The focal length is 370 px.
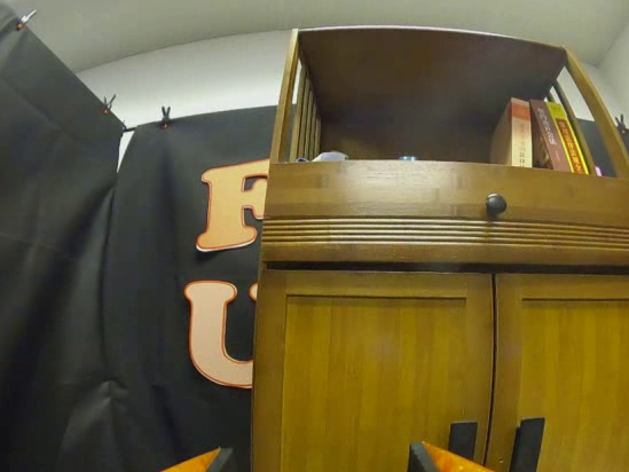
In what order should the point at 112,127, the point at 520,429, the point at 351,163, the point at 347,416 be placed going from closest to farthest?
the point at 520,429, the point at 347,416, the point at 351,163, the point at 112,127

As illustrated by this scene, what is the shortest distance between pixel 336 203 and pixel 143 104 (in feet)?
8.074

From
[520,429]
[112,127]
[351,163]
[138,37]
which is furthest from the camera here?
[138,37]

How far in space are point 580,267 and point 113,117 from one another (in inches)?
57.74

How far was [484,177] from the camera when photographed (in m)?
0.444

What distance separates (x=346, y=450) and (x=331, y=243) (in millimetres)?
284

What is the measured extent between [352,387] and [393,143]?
0.746 meters

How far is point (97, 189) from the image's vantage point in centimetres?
104.0

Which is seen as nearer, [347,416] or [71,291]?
[347,416]

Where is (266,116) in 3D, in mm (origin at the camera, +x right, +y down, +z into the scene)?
(-166, -480, 1217)

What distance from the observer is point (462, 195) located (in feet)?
1.436

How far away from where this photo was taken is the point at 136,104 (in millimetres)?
2305

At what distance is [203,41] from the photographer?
2.454 metres

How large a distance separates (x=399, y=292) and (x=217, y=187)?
0.845 metres

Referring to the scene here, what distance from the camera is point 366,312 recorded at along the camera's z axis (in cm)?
41.3

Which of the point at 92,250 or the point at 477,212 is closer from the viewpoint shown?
the point at 477,212

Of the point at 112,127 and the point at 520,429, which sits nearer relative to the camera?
the point at 520,429

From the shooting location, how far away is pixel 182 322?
39.63 inches

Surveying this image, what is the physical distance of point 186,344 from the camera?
0.985 meters

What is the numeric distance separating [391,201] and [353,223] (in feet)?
0.193

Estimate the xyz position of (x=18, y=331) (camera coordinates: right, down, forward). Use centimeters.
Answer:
(-67.9, 21.5, 60.8)

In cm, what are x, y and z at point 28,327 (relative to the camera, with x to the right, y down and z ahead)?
(-67.6, 21.1, 64.2)

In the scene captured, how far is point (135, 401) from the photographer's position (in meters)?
0.895
